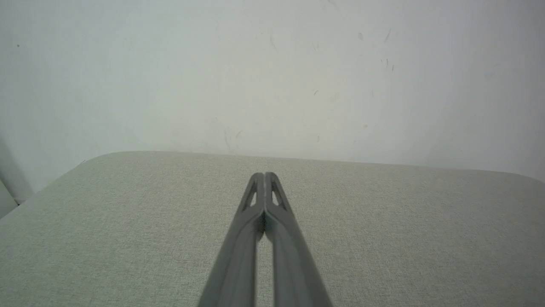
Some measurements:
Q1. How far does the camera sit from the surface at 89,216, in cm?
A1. 29cm, roughly.

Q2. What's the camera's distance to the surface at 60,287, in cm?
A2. Maybe 20cm.

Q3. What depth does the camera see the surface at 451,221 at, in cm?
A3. Looks like 28cm.

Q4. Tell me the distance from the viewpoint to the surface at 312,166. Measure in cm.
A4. 41cm, roughly.

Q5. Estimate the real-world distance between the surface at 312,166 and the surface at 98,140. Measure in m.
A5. Roughly 0.68m.

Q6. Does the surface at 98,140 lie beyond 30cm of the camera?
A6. yes

